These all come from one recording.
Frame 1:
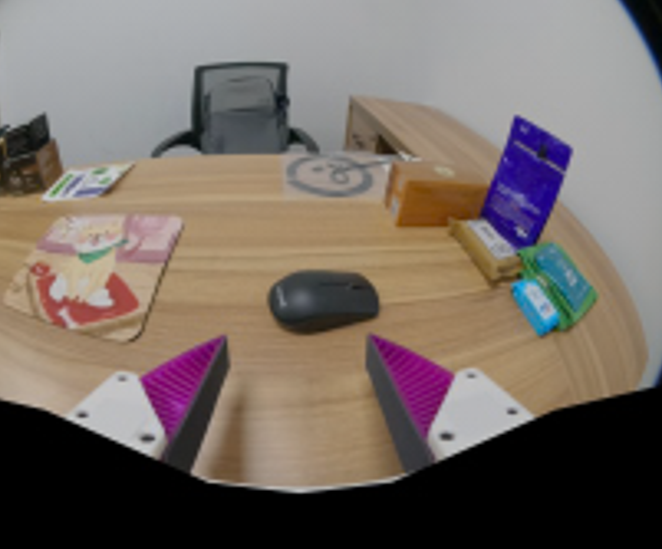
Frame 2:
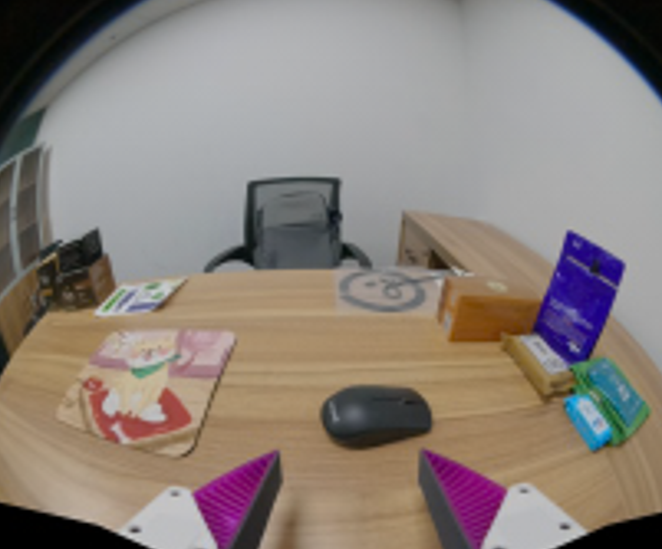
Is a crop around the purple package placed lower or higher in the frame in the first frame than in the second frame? higher
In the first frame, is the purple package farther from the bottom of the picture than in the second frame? yes
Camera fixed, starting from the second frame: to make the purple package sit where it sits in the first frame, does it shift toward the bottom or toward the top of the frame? toward the top
